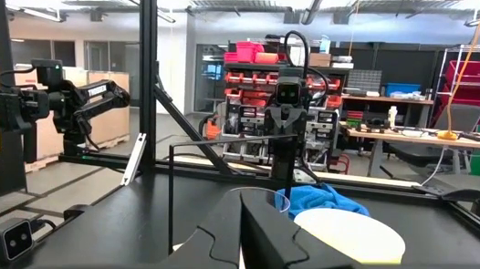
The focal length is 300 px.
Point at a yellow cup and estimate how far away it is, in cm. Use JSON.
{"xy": [350, 232], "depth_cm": 24.3}
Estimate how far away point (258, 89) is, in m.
2.177
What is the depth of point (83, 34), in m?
4.546
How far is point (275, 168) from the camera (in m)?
0.715
